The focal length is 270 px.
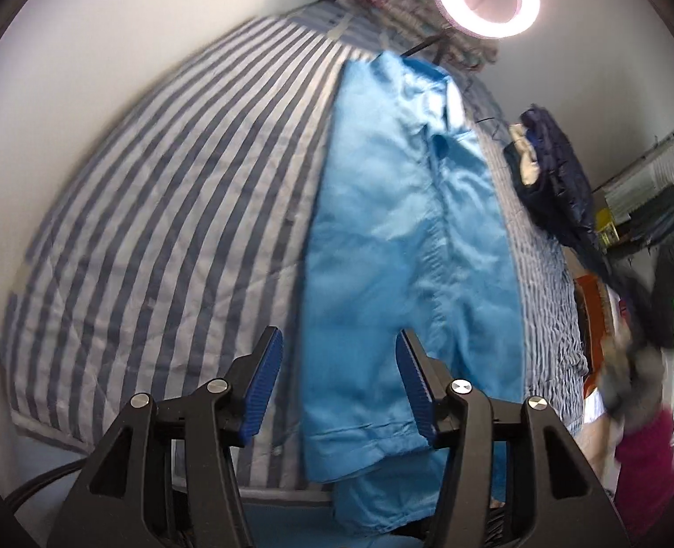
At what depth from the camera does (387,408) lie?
0.19 metres

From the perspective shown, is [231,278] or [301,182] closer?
[231,278]

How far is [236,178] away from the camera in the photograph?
0.704 ft

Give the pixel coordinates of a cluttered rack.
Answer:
(645,206)

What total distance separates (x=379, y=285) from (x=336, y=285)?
4.0cm

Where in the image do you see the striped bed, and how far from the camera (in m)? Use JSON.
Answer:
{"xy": [168, 233], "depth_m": 0.175}

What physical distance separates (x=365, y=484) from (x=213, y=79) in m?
0.43

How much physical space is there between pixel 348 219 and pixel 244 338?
0.433ft

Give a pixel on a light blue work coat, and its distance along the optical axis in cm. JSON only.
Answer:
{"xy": [403, 260], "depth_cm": 24.9}

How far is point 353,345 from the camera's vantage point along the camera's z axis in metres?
0.20

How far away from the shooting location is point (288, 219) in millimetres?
225

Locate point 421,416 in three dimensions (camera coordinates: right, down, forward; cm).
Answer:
(2.8, 4.7, 7.8)

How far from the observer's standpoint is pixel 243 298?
18.7 cm

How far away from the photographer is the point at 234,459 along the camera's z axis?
0.14 metres

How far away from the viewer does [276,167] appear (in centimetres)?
23.7

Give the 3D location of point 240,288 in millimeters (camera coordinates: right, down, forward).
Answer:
(-69, 11, 188)

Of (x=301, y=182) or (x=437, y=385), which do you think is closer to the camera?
(x=437, y=385)

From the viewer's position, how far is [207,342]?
0.17m

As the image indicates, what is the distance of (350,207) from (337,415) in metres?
0.17

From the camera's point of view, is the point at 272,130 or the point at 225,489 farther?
the point at 272,130
